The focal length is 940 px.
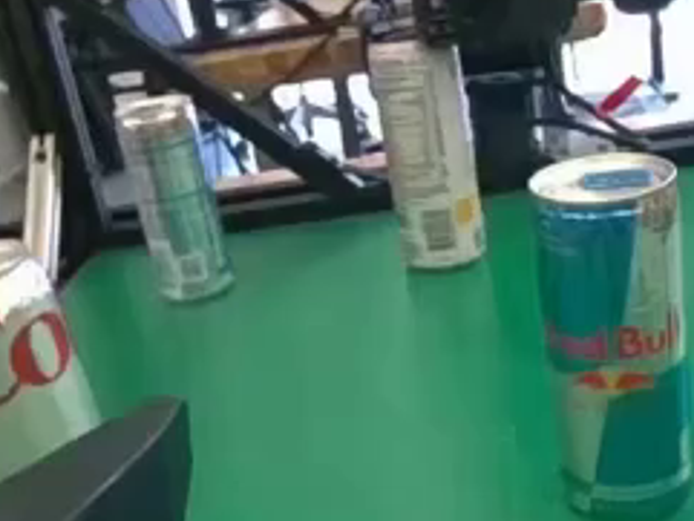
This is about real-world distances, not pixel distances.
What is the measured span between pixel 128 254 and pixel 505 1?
40.5cm

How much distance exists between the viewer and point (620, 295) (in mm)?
317

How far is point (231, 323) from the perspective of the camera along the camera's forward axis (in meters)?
0.626

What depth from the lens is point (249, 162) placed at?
94.5cm

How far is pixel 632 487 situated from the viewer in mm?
350

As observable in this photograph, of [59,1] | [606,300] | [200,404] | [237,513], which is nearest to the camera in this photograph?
[606,300]

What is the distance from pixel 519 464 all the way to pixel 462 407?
0.062 meters

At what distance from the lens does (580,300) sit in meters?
0.325

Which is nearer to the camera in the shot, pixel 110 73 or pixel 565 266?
pixel 565 266

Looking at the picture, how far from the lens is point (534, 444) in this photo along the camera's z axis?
430mm

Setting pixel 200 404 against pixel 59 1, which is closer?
pixel 200 404

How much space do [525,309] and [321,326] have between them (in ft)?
0.424

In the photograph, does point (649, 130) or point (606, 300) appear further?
point (649, 130)

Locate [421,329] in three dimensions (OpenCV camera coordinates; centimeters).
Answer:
(4.6, 4.2, 56.7)

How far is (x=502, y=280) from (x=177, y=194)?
230 mm

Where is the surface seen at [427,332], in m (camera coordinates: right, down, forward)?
(0.049, 0.043, 0.561)

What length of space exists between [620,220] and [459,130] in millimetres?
308

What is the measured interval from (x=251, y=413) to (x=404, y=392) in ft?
0.272

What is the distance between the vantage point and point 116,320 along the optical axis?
665mm

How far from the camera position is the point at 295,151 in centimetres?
83.5

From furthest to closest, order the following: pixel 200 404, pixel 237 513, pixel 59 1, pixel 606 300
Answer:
pixel 59 1 > pixel 200 404 > pixel 237 513 > pixel 606 300

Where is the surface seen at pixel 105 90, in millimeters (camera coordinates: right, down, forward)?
(-205, -145, 817)

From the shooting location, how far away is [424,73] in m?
0.582
